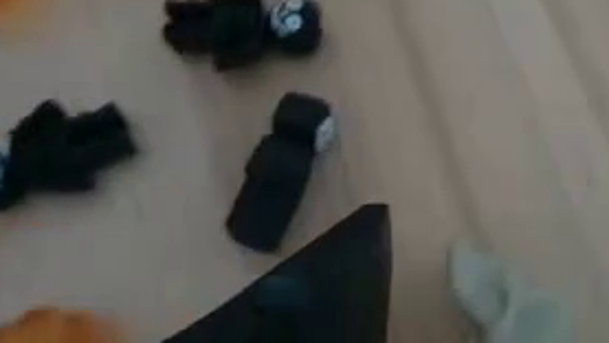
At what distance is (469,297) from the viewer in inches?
5.92

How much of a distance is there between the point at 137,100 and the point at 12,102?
27 mm

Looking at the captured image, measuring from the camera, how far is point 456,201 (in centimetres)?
15.9

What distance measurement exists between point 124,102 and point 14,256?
39 millimetres

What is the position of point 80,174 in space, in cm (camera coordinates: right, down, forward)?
(-4.5, 0.0, 16.2)

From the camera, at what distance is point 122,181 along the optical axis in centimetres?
16.8

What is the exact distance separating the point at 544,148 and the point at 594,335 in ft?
0.14

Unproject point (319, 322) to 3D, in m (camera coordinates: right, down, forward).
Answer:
(0.002, 0.015, 0.074)

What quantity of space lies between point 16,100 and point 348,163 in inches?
2.96

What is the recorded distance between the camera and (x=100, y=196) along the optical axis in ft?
0.55

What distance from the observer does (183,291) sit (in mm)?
161

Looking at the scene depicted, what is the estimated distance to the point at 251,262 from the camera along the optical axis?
16.1 centimetres

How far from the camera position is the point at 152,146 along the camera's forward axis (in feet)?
0.55

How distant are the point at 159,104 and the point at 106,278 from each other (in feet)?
0.13

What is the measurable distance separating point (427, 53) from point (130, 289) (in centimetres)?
8.3

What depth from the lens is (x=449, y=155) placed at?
16.2 centimetres

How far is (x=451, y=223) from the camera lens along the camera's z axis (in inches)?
6.21

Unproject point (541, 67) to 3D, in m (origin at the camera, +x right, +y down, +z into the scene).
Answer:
(0.057, -0.025, 0.164)
